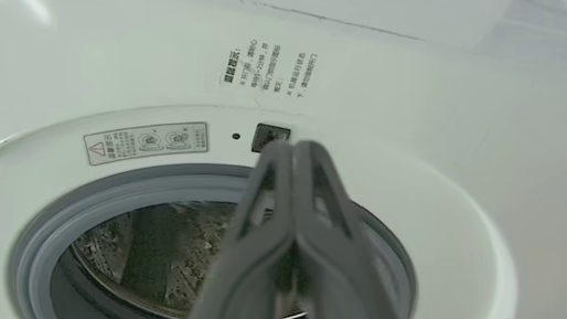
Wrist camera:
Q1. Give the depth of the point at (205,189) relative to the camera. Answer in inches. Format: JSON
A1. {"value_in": 14.9}

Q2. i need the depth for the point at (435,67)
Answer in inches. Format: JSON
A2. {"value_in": 11.6}

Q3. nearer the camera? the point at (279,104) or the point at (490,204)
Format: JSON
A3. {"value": "point at (279,104)"}

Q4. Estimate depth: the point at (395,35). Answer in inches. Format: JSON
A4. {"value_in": 11.2}

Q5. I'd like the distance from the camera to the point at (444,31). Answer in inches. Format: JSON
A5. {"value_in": 11.9}

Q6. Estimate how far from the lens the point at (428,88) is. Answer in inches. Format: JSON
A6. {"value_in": 12.0}

